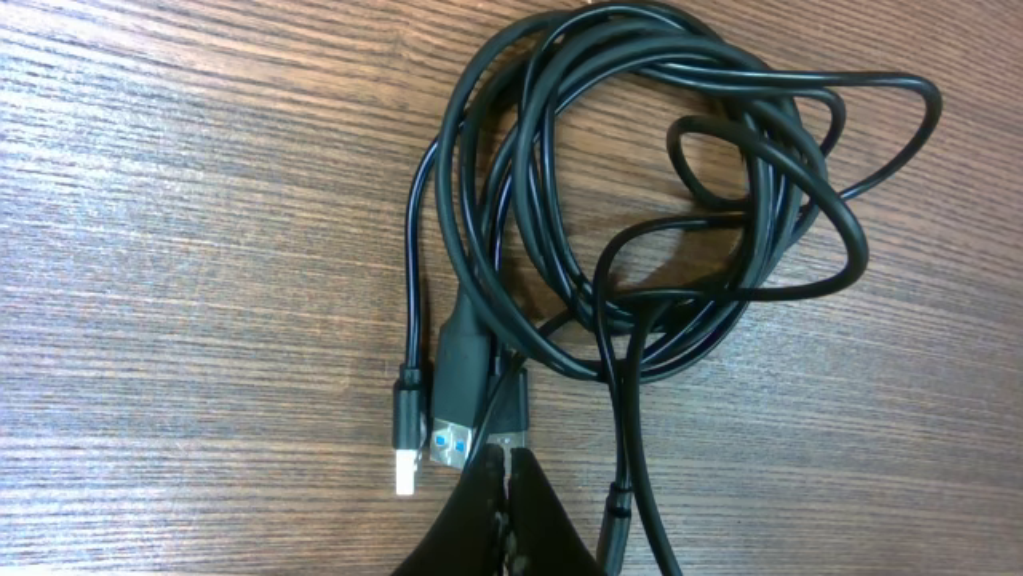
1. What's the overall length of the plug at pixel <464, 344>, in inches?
Roughly 1.7 inches.
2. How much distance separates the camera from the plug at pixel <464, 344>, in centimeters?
Around 13.3 centimeters.
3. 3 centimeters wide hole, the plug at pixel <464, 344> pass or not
Yes.
